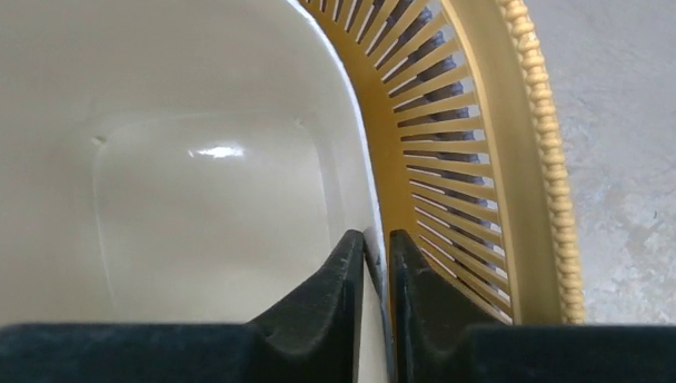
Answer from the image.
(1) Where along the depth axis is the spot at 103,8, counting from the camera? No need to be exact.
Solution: 16 centimetres
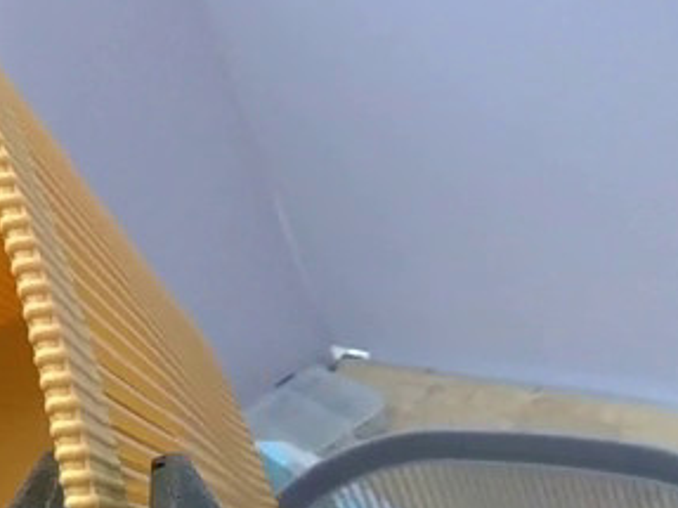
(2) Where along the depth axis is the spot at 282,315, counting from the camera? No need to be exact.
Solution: 128 centimetres
